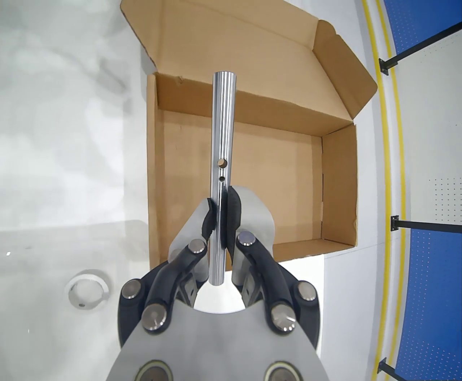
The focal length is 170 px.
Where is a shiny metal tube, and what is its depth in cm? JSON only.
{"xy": [223, 136], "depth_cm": 10.4}
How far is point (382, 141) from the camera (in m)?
1.391
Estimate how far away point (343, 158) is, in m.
0.307
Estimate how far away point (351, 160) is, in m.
0.296
